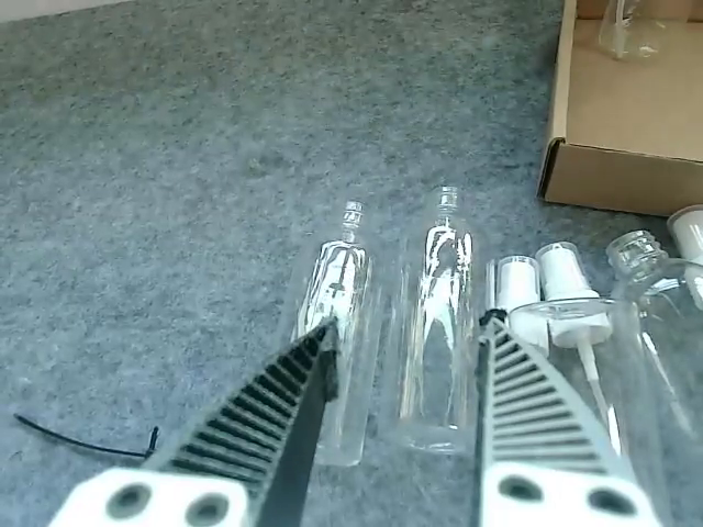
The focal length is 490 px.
### If you measured straight from the spot at x=526, y=156 to the spot at x=126, y=324 with a ruler, what would you get? Reply in plain English.
Taking depth into account, the spot at x=526, y=156 and the spot at x=126, y=324 are 22.3 centimeters apart.

### If you measured straight from the spot at x=57, y=342 to the spot at x=452, y=422 with a ruler, what would you get? Reply in plain English.
Taking depth into account, the spot at x=57, y=342 and the spot at x=452, y=422 are 19.5 centimeters apart.

### If you measured straight from the spot at x=47, y=146 to the spot at x=95, y=127 with a ruler, what would you get? Reply in plain English.
Taking depth into account, the spot at x=47, y=146 and the spot at x=95, y=127 are 3.3 centimeters apart.

### does the spot at x=126, y=324 exceed 32 centimeters in distance from the camera
No.

### What's the camera's distance to the spot at x=47, y=146? Reply in plain English.
The camera is separated from the spot at x=47, y=146 by 32.9 centimeters.

